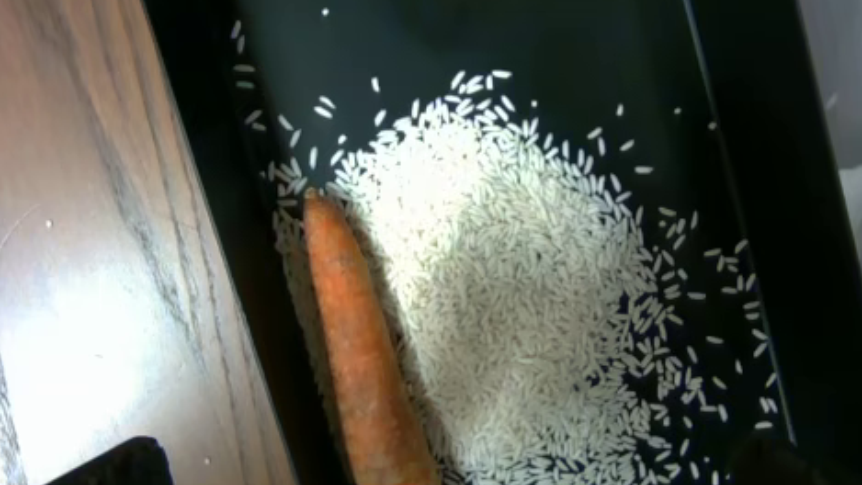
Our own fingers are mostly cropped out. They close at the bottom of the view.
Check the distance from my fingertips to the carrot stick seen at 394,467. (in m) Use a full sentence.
The carrot stick seen at 394,467 is located 0.099 meters from the end effector's fingertips.
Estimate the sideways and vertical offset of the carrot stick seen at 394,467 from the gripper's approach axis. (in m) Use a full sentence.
To line the gripper up with the carrot stick seen at 394,467 in its own frame, it should move 0.016 meters left and 0.070 meters down.
